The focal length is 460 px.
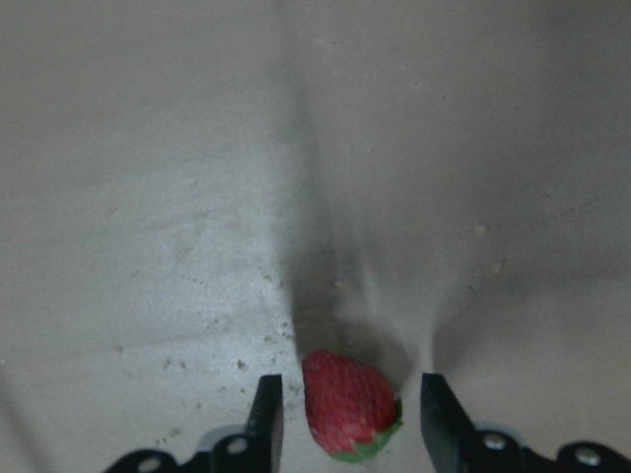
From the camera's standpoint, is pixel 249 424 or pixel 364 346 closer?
pixel 249 424

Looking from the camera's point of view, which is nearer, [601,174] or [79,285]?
[601,174]

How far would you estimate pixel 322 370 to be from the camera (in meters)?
0.158

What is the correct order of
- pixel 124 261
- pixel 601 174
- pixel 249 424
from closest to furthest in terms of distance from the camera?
pixel 249 424
pixel 601 174
pixel 124 261

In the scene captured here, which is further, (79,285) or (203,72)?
(79,285)

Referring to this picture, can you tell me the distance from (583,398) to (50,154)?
0.209 meters

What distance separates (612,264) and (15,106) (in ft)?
0.693

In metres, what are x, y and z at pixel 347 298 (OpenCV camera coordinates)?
(0.011, 0.022, 0.163)

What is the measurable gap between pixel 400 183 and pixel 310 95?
0.136ft

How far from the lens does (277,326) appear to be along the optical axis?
16.8 cm

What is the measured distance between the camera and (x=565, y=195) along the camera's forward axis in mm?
148

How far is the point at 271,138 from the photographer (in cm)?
15.3

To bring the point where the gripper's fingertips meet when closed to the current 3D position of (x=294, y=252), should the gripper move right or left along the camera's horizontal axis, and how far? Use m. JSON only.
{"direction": "left", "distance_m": 0.020}

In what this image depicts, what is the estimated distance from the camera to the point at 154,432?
0.603ft

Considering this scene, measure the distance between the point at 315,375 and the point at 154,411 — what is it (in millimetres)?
71

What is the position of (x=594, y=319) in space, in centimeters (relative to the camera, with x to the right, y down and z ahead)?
(9.5, 2.8, 15.6)

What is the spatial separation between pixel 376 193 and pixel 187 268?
0.073 meters

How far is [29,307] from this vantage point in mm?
177

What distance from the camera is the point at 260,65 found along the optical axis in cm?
14.8

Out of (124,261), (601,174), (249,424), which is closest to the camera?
(249,424)

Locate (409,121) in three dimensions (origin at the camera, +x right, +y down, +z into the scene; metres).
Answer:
(0.030, -0.037, 0.148)

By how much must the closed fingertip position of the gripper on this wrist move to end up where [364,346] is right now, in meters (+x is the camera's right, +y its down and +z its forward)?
(0.005, -0.018, 0.007)

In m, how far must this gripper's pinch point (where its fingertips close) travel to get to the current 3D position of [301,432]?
0.030

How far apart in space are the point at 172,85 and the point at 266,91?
0.105ft

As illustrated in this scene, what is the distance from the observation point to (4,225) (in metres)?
0.170

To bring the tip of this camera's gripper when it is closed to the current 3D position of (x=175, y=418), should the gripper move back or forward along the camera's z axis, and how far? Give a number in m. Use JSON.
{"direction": "forward", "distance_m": 0.021}

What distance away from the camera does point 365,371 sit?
15.8cm
